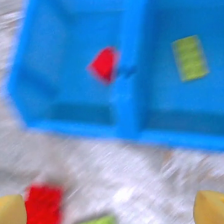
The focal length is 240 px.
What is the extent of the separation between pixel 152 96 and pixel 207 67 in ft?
0.288

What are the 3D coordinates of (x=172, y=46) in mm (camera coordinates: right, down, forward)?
(92, -99, 365)

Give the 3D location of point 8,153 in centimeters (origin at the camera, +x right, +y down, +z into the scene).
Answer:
(-17.3, 6.8, 39.6)

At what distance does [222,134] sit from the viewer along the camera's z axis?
1.042 feet

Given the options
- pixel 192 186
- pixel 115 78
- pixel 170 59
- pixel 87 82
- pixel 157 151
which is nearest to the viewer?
pixel 115 78

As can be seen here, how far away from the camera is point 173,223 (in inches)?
12.16

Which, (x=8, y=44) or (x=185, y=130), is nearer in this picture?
(x=185, y=130)

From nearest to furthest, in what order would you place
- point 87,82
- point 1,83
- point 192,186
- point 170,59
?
point 192,186 → point 170,59 → point 87,82 → point 1,83

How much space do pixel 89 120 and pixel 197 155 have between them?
0.162 metres

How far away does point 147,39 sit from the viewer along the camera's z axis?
0.311m

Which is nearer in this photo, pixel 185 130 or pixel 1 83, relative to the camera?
pixel 185 130

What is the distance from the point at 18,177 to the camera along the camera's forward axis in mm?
379

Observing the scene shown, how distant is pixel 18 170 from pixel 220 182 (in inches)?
11.75

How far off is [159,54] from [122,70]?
13.4cm

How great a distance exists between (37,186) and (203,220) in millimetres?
303

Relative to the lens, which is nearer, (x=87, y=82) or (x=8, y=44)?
(x=87, y=82)

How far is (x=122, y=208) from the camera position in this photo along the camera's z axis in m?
0.329

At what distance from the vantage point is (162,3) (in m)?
0.372

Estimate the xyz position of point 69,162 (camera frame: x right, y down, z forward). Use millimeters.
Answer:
(-65, 76, 365)

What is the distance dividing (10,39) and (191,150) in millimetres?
382

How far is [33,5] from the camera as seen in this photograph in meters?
0.323

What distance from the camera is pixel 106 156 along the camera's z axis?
0.353 meters

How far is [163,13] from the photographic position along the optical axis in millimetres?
381
